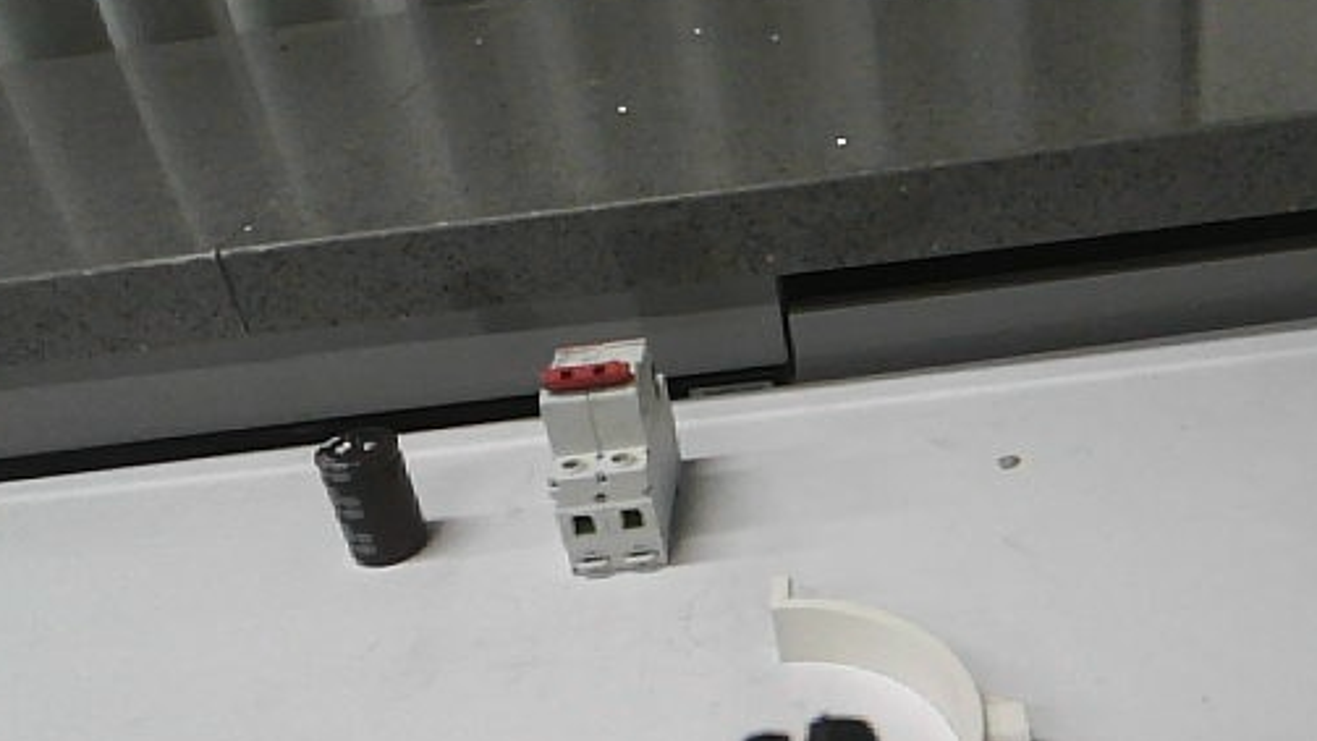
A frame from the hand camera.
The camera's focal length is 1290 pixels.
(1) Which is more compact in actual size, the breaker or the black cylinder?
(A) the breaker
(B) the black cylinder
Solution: B
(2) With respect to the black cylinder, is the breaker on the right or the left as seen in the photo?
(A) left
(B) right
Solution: B
